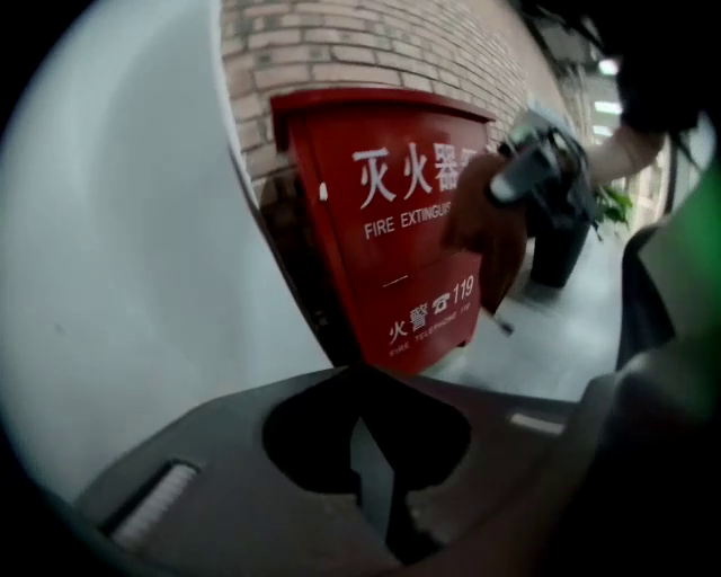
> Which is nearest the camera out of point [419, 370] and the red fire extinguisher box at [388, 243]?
the red fire extinguisher box at [388, 243]
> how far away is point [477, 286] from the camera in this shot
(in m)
0.352m
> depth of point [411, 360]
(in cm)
35.8cm
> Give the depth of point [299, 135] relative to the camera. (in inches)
5.1in
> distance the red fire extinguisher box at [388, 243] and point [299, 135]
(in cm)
16.4cm
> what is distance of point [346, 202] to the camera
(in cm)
18.3cm
